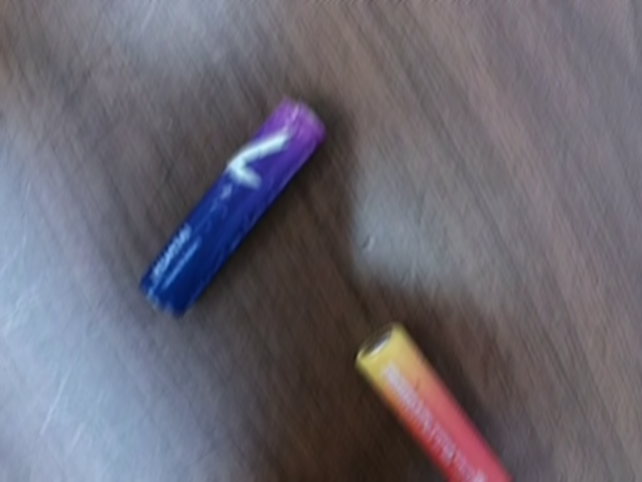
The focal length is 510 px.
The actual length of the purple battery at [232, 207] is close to 0.04 metres.
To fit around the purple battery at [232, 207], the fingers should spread 0.01 metres.
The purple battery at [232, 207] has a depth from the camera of 0.08 metres.
